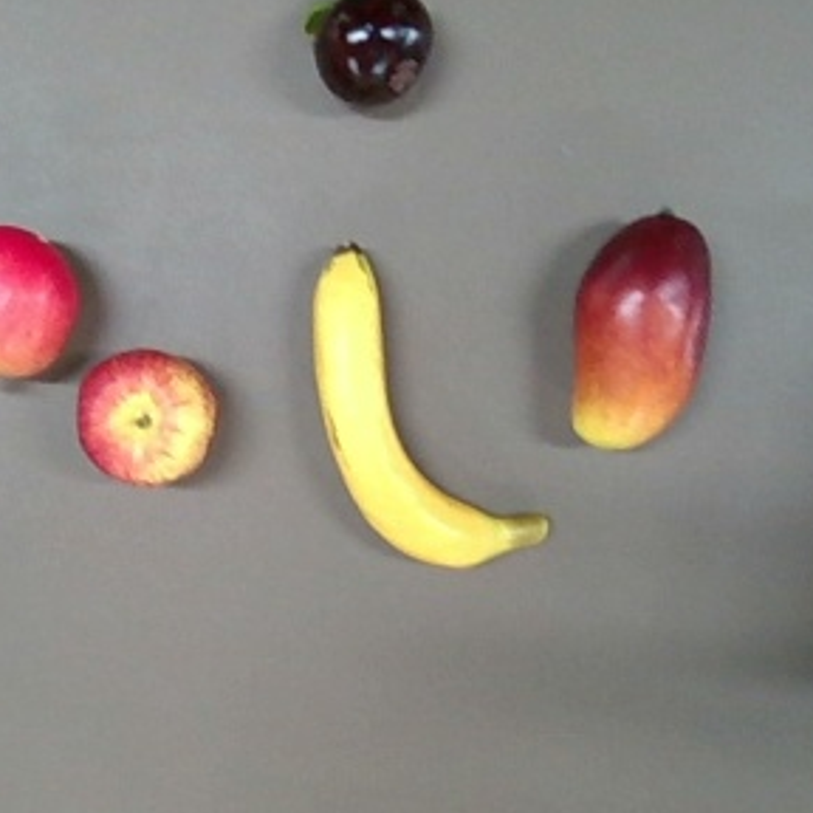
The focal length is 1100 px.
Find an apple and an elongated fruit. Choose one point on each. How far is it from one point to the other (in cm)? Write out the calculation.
Apple: at (145, 402), depth ≈ 55.8 cm
Elongated fruit: at (647, 283), depth ≈ 53.9 cm
Gap in the image plane ≈ 25.7 cm
Depth gap = 55.8 - 53.9 = 1.9 cm
Distance = √(gap in the image plane² + depth gap²) = √(25.7² + 1.9²) = 25.8 cm
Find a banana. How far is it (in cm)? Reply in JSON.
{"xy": [427, 523], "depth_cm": 58.4}
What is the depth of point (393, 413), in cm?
61.2
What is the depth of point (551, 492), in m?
0.61
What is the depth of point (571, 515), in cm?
61.1
